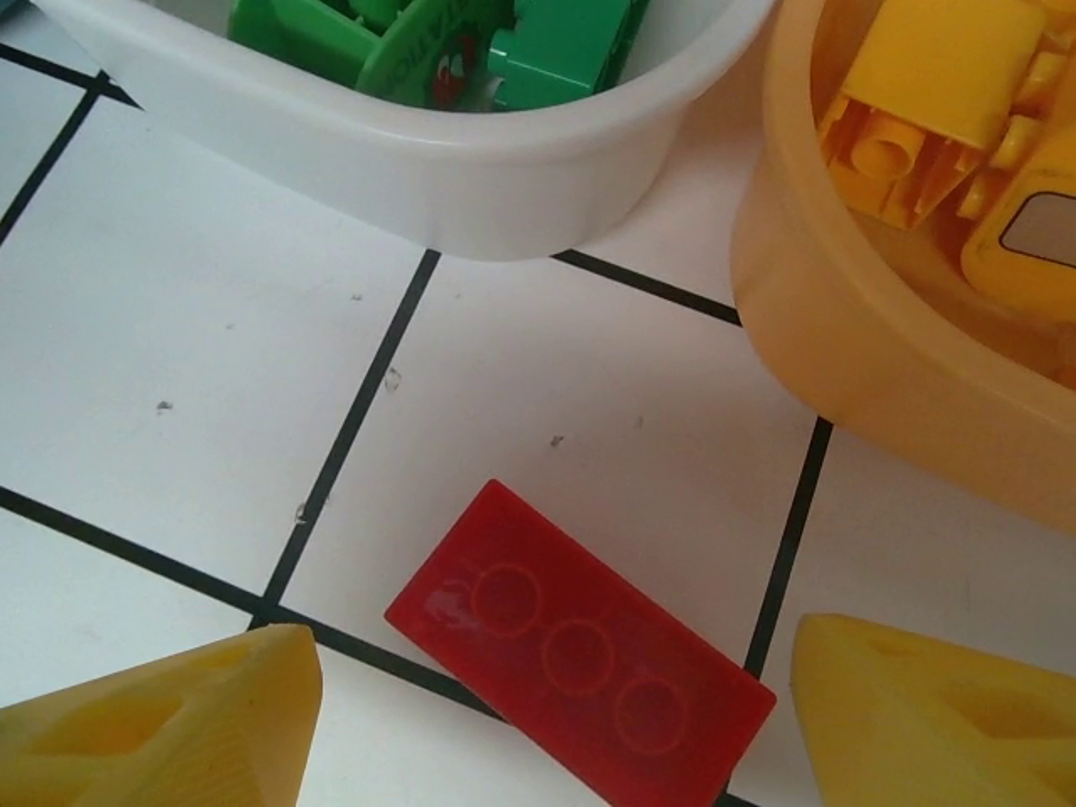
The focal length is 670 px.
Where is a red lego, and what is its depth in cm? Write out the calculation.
Location: (555, 639)
Edges: (436, 552), (728, 776)
Span in the image = √((728 - 436)² + (776 - 552)²) = 368 px
True span ≈ 6.3 cm
Distance = focal length × true span / span in the image = 670 × 6.3 / 368 = 11.5 cm
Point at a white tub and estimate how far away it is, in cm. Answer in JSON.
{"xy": [522, 184], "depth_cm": 11.3}
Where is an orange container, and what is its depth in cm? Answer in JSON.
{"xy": [861, 311], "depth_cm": 9.4}
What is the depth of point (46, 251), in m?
0.159
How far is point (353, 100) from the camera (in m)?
0.095
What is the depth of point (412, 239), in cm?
15.7
